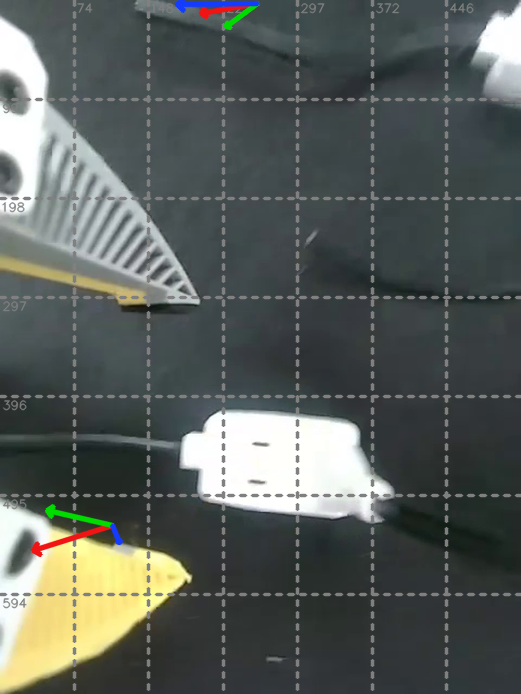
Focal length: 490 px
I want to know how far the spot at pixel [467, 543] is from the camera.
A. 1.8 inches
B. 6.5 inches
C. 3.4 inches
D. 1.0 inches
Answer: B
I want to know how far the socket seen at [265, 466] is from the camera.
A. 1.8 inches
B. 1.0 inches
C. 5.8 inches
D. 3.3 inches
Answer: C
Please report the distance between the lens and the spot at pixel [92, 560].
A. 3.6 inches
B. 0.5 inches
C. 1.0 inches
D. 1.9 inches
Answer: A
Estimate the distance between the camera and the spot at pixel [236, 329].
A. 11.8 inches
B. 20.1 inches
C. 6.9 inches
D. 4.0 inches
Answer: C
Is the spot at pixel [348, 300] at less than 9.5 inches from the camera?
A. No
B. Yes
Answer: B
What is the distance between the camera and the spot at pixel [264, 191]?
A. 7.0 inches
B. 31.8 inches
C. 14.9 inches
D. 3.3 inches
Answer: A
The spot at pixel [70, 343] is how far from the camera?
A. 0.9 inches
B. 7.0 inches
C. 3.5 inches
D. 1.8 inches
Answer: B
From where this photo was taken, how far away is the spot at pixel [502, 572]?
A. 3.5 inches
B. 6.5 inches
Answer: B
